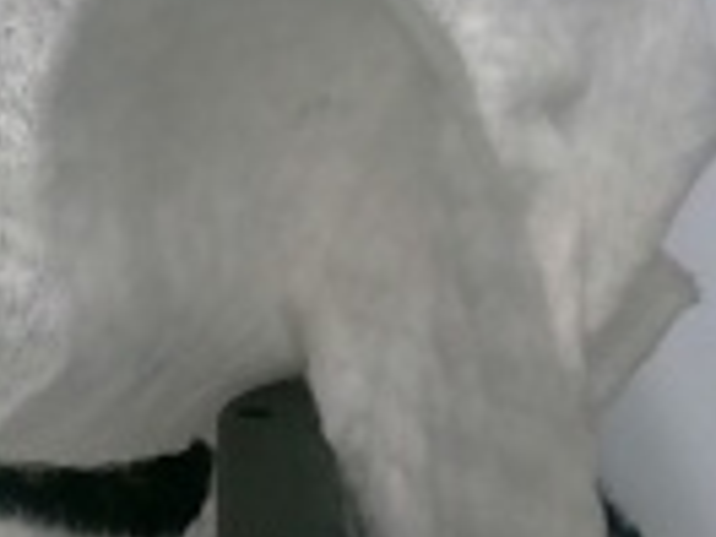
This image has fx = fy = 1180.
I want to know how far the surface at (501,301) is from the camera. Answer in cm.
8.0 cm
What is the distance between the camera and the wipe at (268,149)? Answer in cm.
8.8 cm
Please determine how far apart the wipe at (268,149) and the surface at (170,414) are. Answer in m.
0.024 m
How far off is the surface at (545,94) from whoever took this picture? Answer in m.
0.087 m
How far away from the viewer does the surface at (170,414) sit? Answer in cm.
9.7 cm
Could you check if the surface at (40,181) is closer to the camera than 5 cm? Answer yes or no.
No
